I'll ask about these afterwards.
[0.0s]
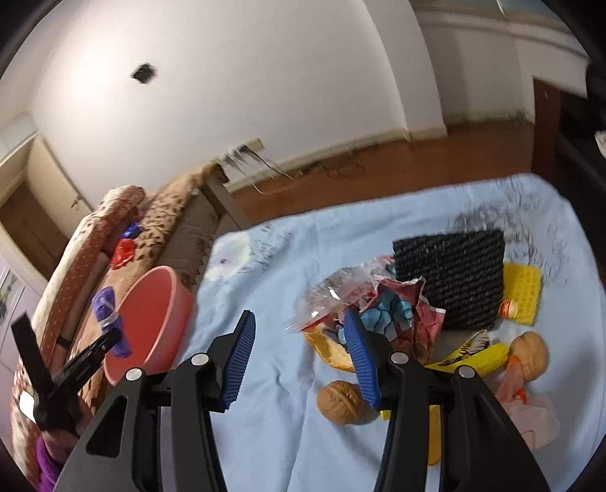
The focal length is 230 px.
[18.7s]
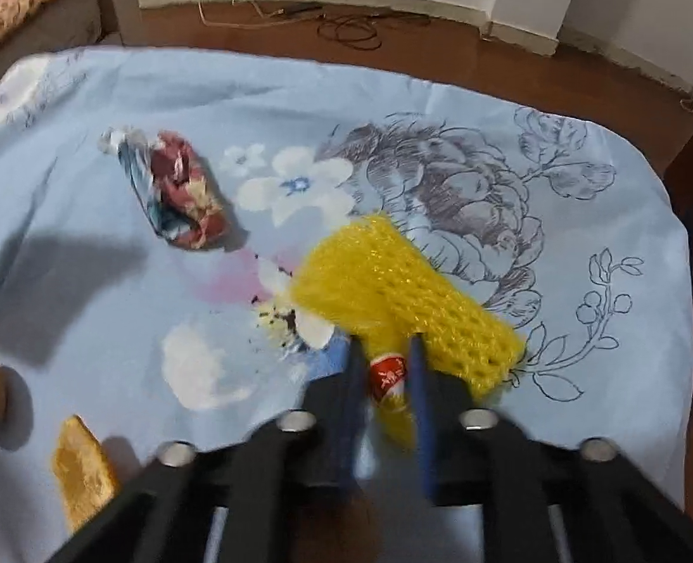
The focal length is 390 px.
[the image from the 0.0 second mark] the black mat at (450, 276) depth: 15.4cm.
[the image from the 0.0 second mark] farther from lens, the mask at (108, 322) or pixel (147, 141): Pixel (147, 141).
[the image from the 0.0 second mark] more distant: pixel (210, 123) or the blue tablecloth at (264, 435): Pixel (210, 123).
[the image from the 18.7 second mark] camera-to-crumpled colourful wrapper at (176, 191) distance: 14.6cm.
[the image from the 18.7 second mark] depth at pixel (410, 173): 17.2cm.
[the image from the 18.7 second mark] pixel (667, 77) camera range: 118.9cm.
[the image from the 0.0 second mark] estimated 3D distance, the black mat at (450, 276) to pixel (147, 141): 208.3cm.
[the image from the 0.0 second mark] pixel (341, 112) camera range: 129.8cm.
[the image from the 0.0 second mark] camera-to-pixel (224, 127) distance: 139.4cm.
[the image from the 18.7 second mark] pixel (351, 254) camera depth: 13.8cm.
